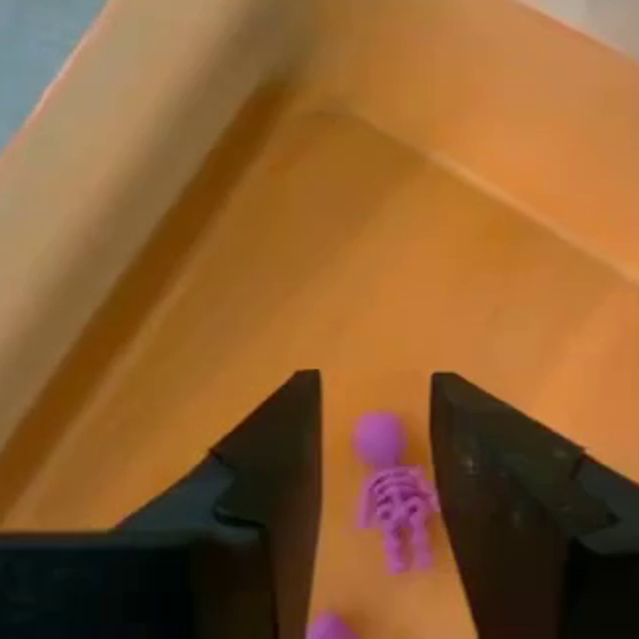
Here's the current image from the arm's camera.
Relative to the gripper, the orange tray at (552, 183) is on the right.
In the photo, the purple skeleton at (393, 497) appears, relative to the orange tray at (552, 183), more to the left.
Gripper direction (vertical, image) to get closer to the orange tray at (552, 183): up.
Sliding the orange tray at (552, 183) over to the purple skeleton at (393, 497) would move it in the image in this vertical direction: down.
